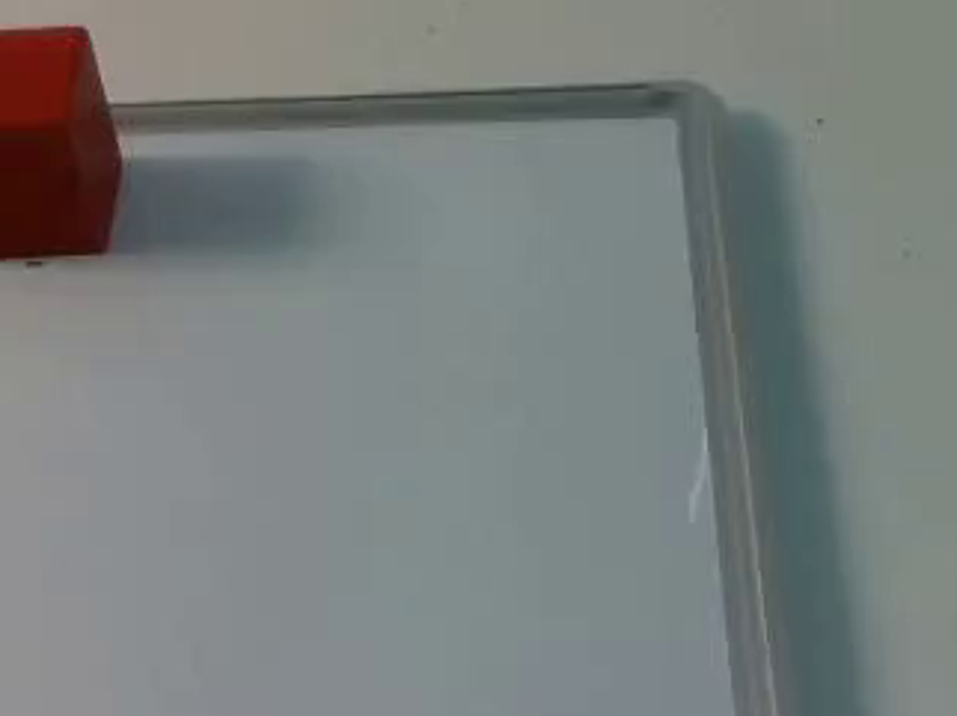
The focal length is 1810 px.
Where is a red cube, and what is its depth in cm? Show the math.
Pixel: (10, 141)
Edges: (3, 30), (14, 255)
Apparent size = √((14 − 3)² + (255 − 30)²) = 225 px
True size ≈ 6.6 cm
Depth = focal length × true size / apparent size = 1810 × 6.6 / 225 = 53.1 cm
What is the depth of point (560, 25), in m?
0.644
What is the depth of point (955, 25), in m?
0.639
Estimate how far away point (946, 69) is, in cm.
62.2
